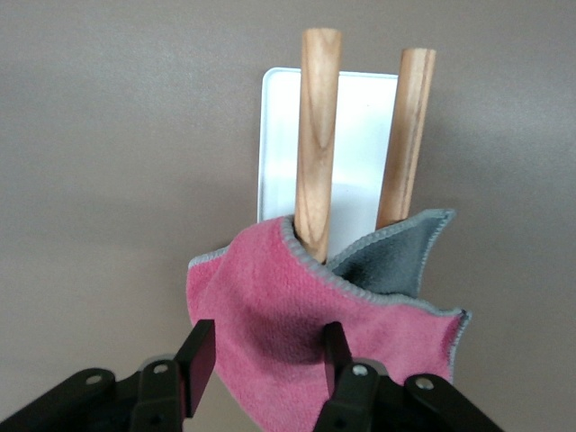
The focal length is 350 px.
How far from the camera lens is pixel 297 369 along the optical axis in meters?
0.16

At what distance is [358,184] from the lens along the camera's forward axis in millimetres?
266

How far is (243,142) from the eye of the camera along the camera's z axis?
0.27 meters

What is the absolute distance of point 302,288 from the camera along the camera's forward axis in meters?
0.14

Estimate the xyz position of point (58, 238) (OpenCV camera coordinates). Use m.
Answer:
(-0.196, 0.015, 0.292)

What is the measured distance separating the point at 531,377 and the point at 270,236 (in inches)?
12.56

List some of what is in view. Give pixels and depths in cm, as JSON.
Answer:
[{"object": "crimson cloth", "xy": [288, 315], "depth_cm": 14.6}]

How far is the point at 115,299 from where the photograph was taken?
12.12 inches

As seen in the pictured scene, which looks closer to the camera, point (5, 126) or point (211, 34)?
point (211, 34)

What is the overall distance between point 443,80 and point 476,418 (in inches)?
8.95

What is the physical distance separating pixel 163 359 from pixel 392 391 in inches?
3.09

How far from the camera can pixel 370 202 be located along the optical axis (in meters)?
0.27

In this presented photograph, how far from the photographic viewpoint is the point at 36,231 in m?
0.29

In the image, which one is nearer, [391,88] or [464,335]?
[391,88]

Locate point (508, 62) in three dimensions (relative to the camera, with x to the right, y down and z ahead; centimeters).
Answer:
(15.4, -11.1, 24.4)

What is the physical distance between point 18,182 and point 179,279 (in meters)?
0.15

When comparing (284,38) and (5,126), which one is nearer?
(284,38)

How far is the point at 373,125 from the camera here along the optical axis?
0.25 m
